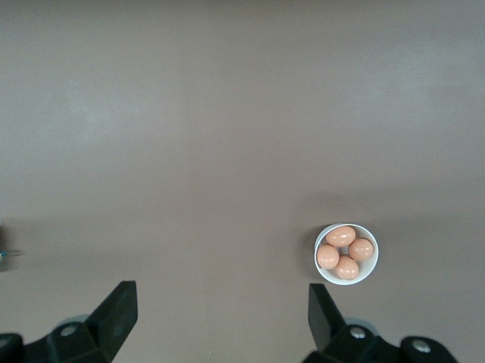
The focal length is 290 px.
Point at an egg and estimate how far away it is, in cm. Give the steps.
Pixel: (327, 253)
Endpoints: (328, 244), (328, 268)
Size in the image = 268 − 244 = 24 px
Physical size ≈ 4.3 cm
Depth = focal length × physical size ÷ size in the image = 290 × 4.3 ÷ 24 = 52.0 cm
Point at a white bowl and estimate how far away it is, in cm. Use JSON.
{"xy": [366, 266], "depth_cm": 54.6}
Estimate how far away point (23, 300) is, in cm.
58.5
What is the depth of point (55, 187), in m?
0.55
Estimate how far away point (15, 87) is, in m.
0.53
